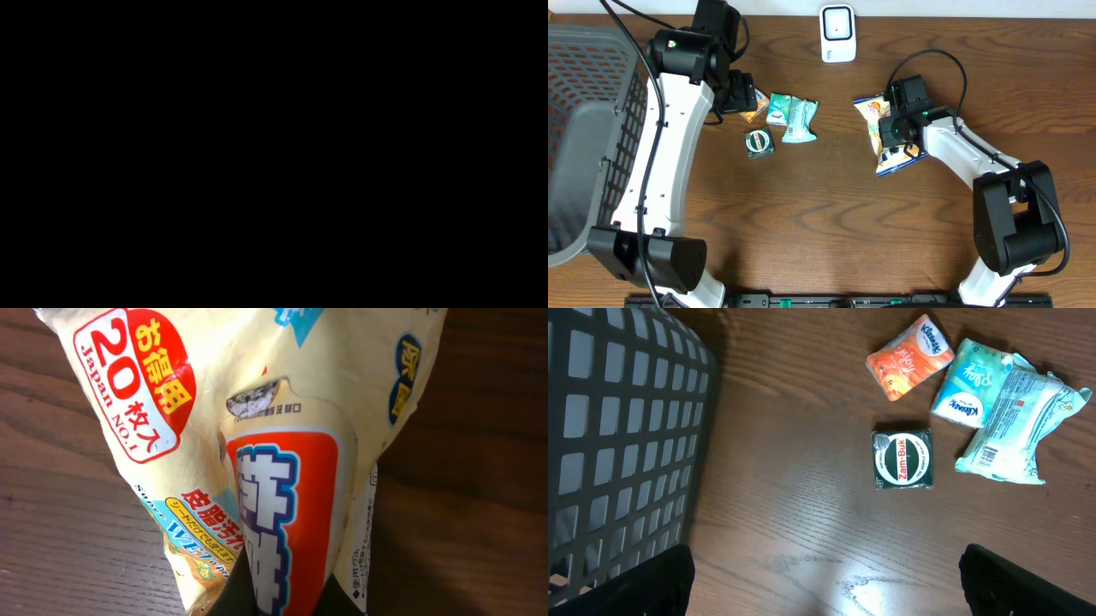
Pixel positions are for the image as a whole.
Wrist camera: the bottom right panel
[request] How far must the end effector move forward until its tips are level with the white-green packet seen at (1019, 428)?
1: 17.7 cm
2: 185.5 cm
3: 38.7 cm
4: 84.7 cm
[reply] 1
[request] How far is the orange Kleenex pack seen at (910, 358) from the end of the gripper fingers?
1: 23.6 cm
2: 13.6 cm
[reply] 1
[request] Which way should you move, and how far in each direction, so you point directly at the teal tissue pack seen at (972, 384)?
1: left 14.4 cm, down 2.2 cm
2: right 14.4 cm, up 2.2 cm
3: left 14.4 cm, up 2.2 cm
4: right 14.4 cm, down 2.2 cm
[reply] 2
[request] sideways move needed to align with the green Zam-Buk box seen at (902, 460)?
1: left 8.3 cm
2: right 8.3 cm
[reply] 2
[request] Quick one: lateral offset from the jaws to the white-green packet seen at (1019, 428)?
1: left 18.3 cm
2: right 18.3 cm
[reply] 2
[request] how much further does the gripper need to advance to be level with the teal tissue pack seen at (972, 384)
1: 12.2 cm
2: 20.3 cm
3: 7.3 cm
[reply] 2
